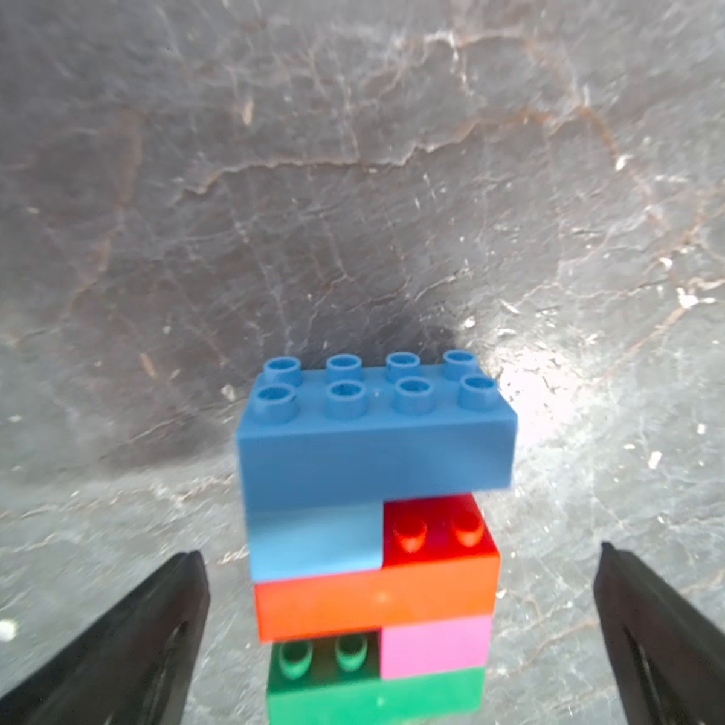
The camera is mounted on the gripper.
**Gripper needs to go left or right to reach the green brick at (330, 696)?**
Left.

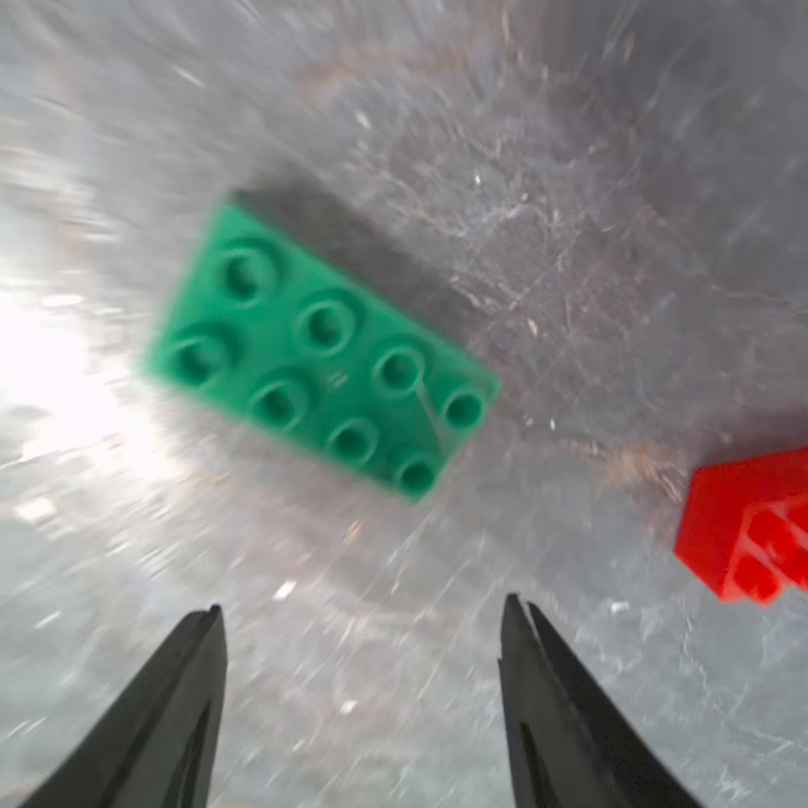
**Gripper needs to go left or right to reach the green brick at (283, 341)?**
Left.

